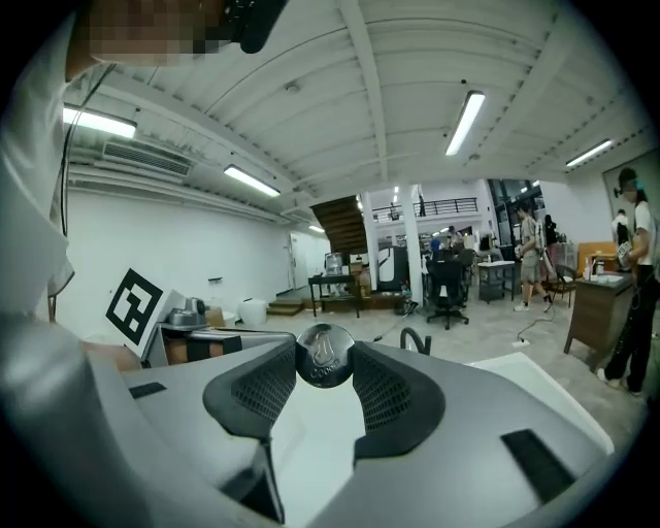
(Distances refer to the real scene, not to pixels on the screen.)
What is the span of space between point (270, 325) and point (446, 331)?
2.946 metres

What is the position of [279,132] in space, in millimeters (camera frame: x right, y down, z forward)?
(-606, -1645, 1564)

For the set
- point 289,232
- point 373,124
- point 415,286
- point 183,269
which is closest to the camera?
point 373,124

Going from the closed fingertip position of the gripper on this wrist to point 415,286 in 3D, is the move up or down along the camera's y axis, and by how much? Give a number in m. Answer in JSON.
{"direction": "down", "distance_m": 0.375}

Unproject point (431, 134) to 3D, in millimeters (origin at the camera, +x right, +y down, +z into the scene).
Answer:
(1504, -1893, 1638)

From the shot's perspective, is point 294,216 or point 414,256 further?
point 294,216

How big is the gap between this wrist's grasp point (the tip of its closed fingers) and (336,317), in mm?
3015

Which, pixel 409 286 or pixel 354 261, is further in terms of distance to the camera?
pixel 354 261

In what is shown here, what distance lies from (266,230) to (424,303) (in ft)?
13.533

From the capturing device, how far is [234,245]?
3067 mm

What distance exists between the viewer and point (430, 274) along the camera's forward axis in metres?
2.017

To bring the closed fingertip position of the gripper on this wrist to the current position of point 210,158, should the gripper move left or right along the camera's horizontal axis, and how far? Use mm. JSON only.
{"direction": "left", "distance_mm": 1649}

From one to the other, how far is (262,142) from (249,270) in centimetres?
262.2

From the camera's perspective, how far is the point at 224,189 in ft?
8.174

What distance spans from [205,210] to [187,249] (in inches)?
33.31

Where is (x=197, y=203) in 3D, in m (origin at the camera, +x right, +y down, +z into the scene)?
(-2.392, -1.104, 2.251)

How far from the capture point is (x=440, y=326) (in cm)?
187.4

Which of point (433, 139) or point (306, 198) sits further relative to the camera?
point (306, 198)

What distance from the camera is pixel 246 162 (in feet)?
6.400

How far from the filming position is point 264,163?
1.913 m

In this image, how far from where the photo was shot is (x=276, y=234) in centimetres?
440.2

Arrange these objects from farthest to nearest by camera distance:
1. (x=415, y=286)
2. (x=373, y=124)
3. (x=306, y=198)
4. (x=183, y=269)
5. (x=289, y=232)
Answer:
(x=289, y=232), (x=306, y=198), (x=415, y=286), (x=183, y=269), (x=373, y=124)

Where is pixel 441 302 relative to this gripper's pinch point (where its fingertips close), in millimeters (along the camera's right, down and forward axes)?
(1564, 479, 1734)

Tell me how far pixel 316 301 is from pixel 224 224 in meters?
2.581

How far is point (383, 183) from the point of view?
9.466 ft

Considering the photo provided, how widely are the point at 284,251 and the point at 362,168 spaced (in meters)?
3.146

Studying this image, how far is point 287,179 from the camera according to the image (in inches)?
96.02
